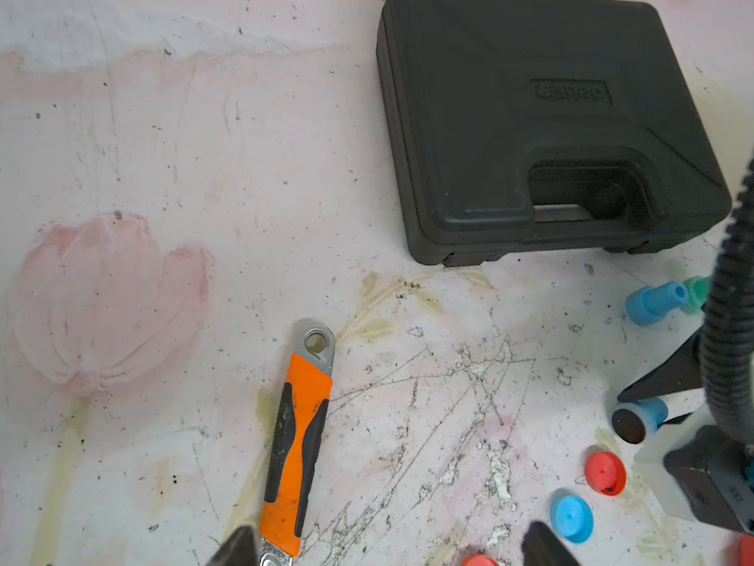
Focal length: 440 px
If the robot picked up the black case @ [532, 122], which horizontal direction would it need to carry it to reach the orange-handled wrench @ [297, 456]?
Left

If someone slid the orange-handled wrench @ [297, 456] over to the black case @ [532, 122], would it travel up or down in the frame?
Up

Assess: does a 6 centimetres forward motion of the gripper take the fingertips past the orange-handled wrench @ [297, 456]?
No

